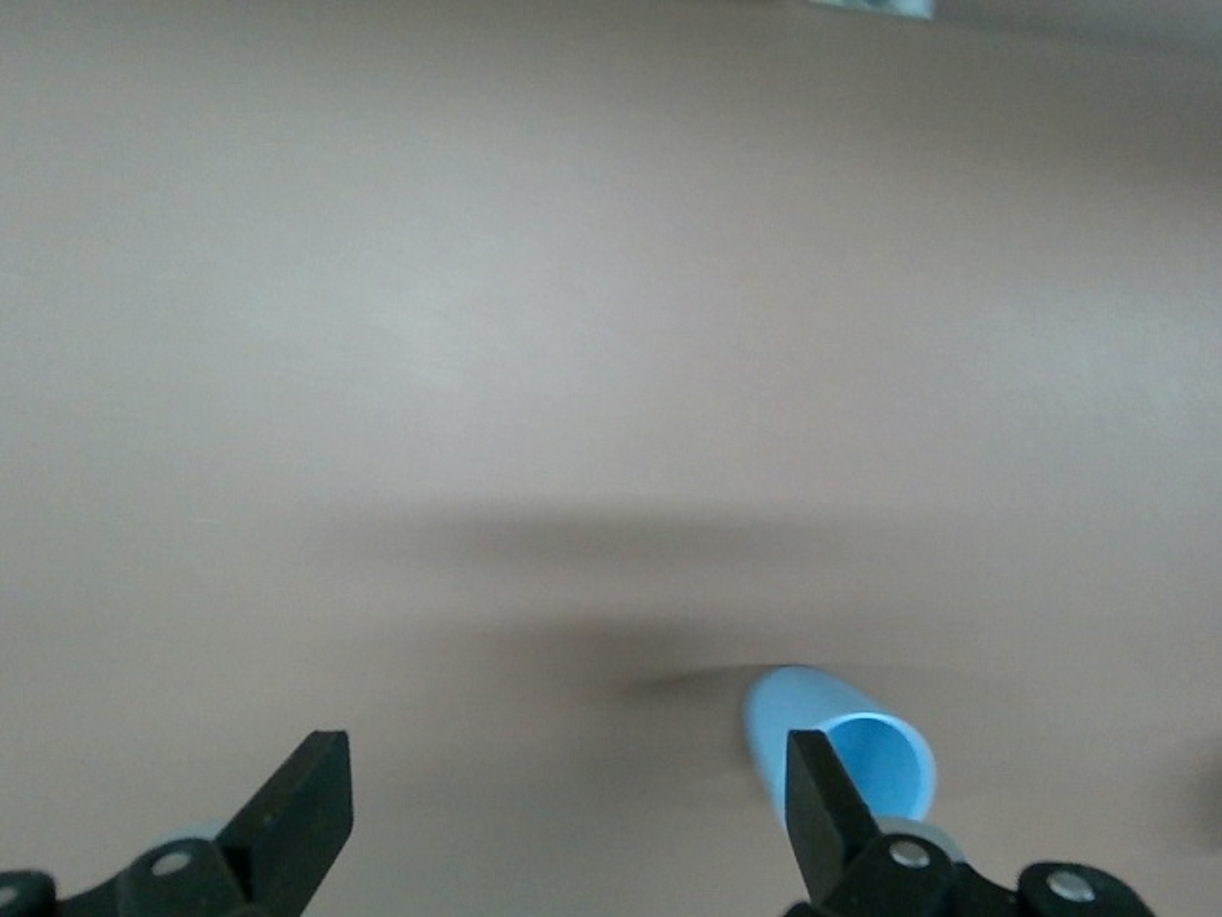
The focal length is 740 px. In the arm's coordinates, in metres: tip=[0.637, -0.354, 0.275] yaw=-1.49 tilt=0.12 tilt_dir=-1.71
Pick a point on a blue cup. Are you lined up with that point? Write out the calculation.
Blue cup: at (884, 753)
Going straight down, the gripper lands at: (544, 520)
Offset right in the picture ≈ 0.170 m
Offset up in the picture ≈ -0.113 m
Picture right, in the arm's axes = (cos(yaw), sin(yaw)) = (cos(-1.49), sin(-1.49)) = (0.081, -0.997)
Picture up, in the arm's axes = (-sin(yaw), cos(yaw)) = (0.997, 0.081)
Move = offset right × picture right + offset up × picture up = 0.170 × (0.081, -0.997) + (-0.113) × (0.997, 0.081) = (-0.099, -0.179) m
New position = tip + move = (0.637, -0.354) + (-0.099, -0.179) = (0.538, -0.533) m
Length of the move = √((-0.099)² + (-0.179)²) = 0.205 m
Lined up (within 0.02 m)? 0.205 ≥ 0.02, so no
